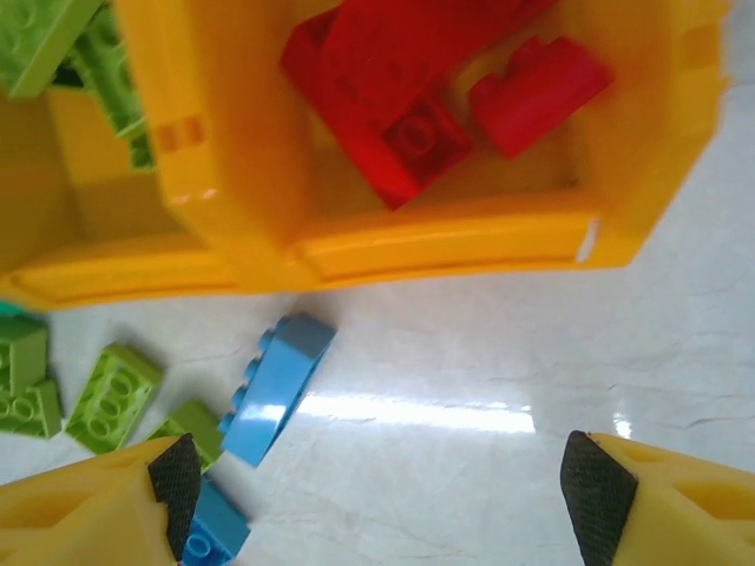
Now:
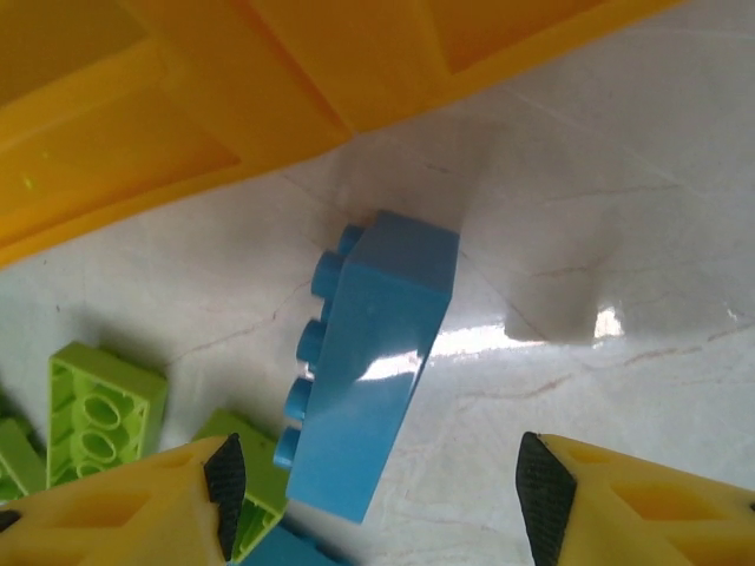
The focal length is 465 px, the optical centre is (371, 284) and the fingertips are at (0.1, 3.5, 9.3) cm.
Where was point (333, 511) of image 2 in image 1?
[243, 457]
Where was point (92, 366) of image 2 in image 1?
[125, 357]
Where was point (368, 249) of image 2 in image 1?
[287, 332]
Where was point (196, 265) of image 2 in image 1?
[200, 316]
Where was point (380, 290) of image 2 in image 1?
[286, 353]
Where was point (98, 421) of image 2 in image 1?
[116, 391]
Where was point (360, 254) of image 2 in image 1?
[282, 334]
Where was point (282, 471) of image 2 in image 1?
[221, 434]
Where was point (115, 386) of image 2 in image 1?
[135, 371]
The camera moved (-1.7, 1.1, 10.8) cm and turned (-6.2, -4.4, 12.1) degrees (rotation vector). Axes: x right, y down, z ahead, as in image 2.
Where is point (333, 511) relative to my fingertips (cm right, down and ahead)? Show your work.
Same point in image 1: (243, 457)
Lens distortion: small
Without the rotation = (243, 457) rotated by (6.2, 4.4, -12.1) degrees = (316, 418)
Disparity in y = 418 - 511 = -93 px
Pixels from centre = 418 - 284 = 134 px
Depth = (focal length * move down - pixels from centre * move ahead) / disparity = (465 * 1.1 - 134 * 10.8) / (-93) = (511.5 - 1447.2) / (-93) = -935.7 / (-93) = 10.1 cm
Right of the camera = (x - centre x) * depth / focal length = (333 - 371) * 10.1 / 465 = -0.8 cm
Down from the camera = (y - centre y) * depth / focal length = (511 - 284) * 10.1 / 465 = 4.9 cm
From the fingertips = (right, down, depth) - fingertips = (-0.8, 4.9, 10.1) - (0.1, 3.5, 9.3) = (-0.9, 1.4, 0.8) cm
Would closing now pinch that exact spot? maybe
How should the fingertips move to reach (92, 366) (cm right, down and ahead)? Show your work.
Same point in image 1: (125, 357)
Lens distortion: small
Without the rotation = (125, 357) rotated by (6.2, 4.4, -12.1) degrees = (187, 348)
Disparity in x = 187 - 92 = 95 px
Pixels from centre = 187 - 371 = -184 px
Depth = (focal length * move right - pixels from centre * move ahead) / disparity = (465 * (-1.7) - (-184) * 10.8) / 95 = (-790.5 - (-1987.2)) / 95 = 1196.7 / 95 = 12.6 cm
Right of the camera = (x - centre x) * depth / focal length = (92 - 371) * 12.6 / 465 = -7.6 cm
Down from the camera = (y - centre y) * depth / focal length = (366 - 284) * 12.6 / 465 = 2.2 cm
From the fingertips = (right, down, depth) - fingertips = (-7.6, 2.2, 12.6) - (0.1, 3.5, 9.3) = (-7.7, -1.3, 3.3) cm
Would closing now pinch that exact spot? no
